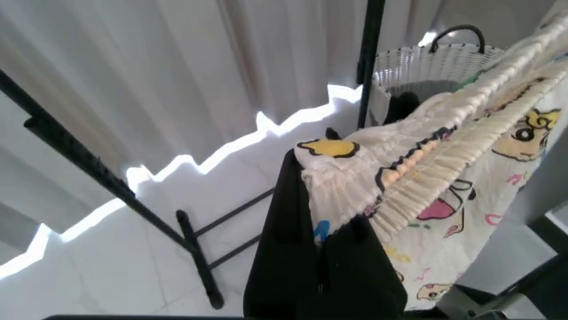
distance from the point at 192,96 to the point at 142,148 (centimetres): 31
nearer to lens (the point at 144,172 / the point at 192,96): point at 192,96
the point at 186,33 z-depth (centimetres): 90
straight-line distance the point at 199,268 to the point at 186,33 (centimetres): 78
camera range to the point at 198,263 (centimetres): 101
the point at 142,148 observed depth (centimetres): 115
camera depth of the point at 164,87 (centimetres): 98
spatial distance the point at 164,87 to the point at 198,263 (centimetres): 62
